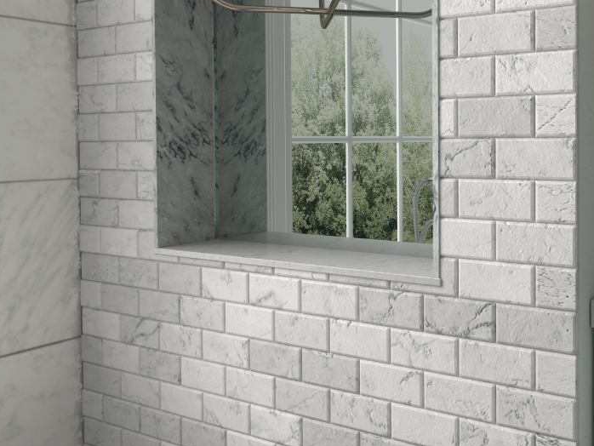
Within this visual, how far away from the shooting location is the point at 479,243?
4.03 feet

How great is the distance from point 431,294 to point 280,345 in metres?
0.36

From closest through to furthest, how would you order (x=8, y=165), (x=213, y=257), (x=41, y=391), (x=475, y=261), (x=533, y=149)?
(x=533, y=149)
(x=475, y=261)
(x=213, y=257)
(x=8, y=165)
(x=41, y=391)

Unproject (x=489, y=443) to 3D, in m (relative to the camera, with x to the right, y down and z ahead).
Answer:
(0.32, 0.36, 1.25)

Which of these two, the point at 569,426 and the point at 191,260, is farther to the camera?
the point at 191,260

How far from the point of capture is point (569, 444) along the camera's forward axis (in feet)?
3.84

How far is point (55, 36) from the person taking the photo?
1.78 meters

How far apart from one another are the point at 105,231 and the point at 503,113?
1026mm

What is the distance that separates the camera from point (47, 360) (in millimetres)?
1836

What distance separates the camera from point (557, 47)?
1116 mm

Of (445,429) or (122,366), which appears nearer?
(445,429)

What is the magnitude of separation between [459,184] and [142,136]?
0.79 m

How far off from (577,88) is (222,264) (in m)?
0.81

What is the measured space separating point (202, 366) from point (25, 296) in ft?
1.50

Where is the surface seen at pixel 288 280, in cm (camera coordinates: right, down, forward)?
(-2, 11, 149)

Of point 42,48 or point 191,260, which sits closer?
point 191,260

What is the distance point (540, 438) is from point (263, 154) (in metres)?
0.87

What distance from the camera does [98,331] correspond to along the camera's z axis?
186cm

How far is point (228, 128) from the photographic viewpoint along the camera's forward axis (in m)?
1.80

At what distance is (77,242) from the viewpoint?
6.16 ft

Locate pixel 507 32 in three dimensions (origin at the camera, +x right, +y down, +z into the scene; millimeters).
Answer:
(335, -302, 1162)

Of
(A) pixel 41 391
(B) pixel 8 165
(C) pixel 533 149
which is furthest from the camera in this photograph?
(A) pixel 41 391

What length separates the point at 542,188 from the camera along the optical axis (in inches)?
45.4
